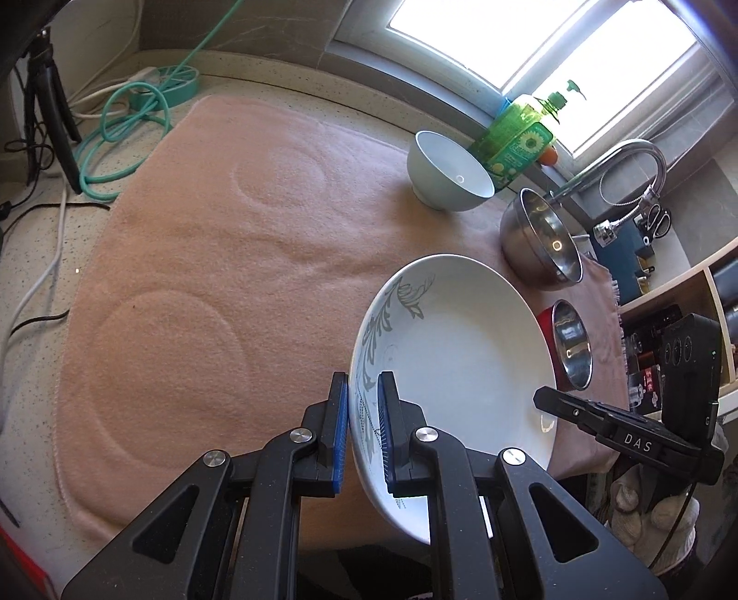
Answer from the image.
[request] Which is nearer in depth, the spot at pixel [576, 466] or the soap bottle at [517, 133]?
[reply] It looks like the spot at pixel [576, 466] is nearer.
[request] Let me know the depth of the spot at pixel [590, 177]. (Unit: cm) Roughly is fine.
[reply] 31cm or so.
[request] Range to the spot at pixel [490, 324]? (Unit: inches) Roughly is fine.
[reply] 8in, roughly.
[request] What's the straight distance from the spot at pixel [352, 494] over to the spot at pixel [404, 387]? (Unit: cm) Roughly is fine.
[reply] I'd say 9cm.
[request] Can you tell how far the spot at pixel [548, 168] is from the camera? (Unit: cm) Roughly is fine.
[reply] The depth is 52cm.
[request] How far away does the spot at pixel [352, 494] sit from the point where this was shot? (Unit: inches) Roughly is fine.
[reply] I'd estimate 6in.
